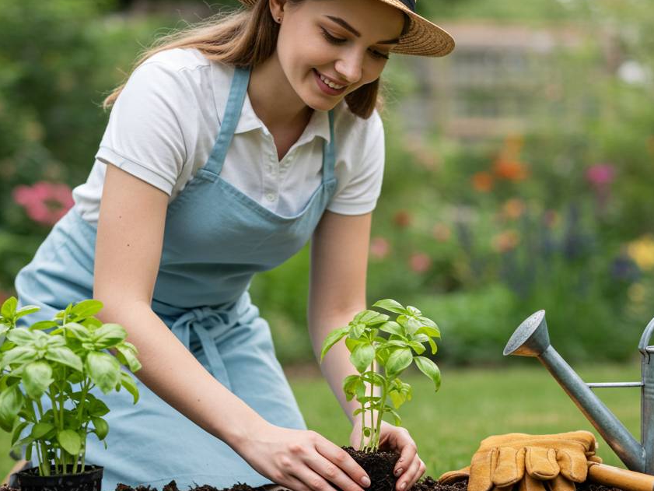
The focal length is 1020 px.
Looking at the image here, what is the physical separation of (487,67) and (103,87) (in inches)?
241

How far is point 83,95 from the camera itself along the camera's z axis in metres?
9.08

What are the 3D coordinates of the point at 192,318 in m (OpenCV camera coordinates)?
(-0.36, 0.19, 2.71)

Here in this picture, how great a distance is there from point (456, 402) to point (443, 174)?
5.57 m

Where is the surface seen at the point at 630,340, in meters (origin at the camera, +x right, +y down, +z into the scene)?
(1.90, 0.59, 6.41)

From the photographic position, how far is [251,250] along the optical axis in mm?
2525

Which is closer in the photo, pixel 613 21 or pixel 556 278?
pixel 556 278

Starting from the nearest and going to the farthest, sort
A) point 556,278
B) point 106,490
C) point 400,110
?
point 106,490
point 556,278
point 400,110

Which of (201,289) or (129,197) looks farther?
(201,289)

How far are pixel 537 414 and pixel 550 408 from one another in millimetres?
231

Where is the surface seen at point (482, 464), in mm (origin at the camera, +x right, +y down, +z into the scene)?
(325, 458, 2136)

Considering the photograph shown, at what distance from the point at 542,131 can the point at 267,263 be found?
8.07m

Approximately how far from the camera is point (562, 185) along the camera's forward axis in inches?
382

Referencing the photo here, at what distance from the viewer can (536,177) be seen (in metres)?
10.0

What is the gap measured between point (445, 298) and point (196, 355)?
4.67 meters

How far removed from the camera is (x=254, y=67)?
2380 mm

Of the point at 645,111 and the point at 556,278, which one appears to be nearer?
the point at 556,278

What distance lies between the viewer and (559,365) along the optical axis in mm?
2050

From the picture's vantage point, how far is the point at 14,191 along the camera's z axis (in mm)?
7433

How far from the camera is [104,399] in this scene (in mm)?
2552

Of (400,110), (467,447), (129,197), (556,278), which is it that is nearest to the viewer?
(129,197)

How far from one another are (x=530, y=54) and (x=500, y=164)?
13.8 ft

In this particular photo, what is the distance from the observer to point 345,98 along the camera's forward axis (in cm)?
250
